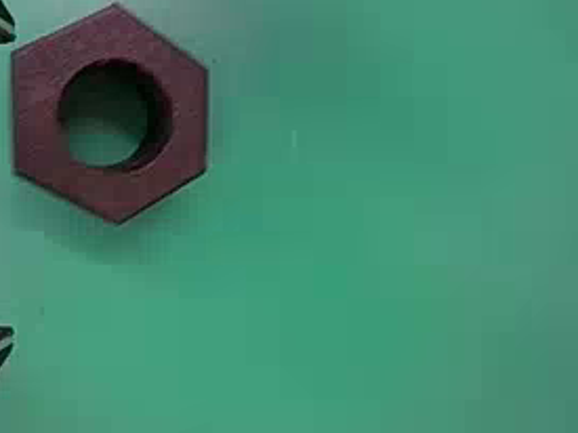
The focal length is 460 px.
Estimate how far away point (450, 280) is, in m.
0.357
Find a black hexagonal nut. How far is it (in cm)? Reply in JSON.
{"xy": [108, 38], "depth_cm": 19.4}
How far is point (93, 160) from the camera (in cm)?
24.7
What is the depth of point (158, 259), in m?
0.268
